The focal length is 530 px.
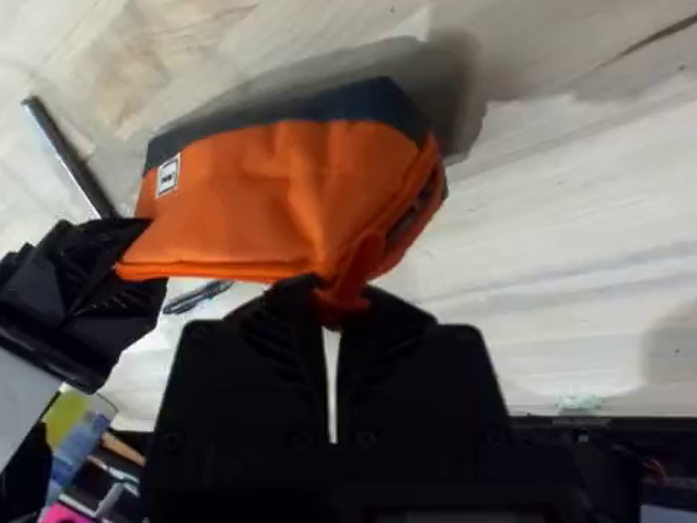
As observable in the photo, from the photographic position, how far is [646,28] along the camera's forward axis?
20.9cm

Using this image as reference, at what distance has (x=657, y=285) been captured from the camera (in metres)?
0.303

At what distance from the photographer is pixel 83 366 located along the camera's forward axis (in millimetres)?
359

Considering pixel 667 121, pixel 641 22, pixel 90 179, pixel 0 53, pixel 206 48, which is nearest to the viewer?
pixel 641 22

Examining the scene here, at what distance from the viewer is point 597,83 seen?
9.13 inches

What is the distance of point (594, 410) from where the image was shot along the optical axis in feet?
1.371

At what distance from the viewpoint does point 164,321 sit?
610mm

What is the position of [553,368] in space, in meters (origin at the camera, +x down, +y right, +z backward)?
(0.079, 0.151, -0.398)

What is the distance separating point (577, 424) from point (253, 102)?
34.7 centimetres

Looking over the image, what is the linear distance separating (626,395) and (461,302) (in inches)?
5.38

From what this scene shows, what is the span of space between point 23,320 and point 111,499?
1.879m

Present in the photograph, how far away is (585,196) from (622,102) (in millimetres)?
56

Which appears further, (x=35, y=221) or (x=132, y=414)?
(x=132, y=414)

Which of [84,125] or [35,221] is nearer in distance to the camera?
[84,125]

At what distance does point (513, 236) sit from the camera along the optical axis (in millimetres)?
315

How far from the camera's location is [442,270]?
1.189ft

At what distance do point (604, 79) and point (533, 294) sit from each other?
0.154m

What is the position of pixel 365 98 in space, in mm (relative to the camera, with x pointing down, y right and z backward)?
(-75, 7, -243)

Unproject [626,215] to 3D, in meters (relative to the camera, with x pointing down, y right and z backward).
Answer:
(-0.024, 0.142, -0.277)

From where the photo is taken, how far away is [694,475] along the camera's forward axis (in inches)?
15.82

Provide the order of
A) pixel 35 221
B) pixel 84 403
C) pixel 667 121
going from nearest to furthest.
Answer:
1. pixel 667 121
2. pixel 35 221
3. pixel 84 403

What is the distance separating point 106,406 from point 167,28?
88.9 centimetres

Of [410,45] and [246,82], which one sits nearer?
[410,45]
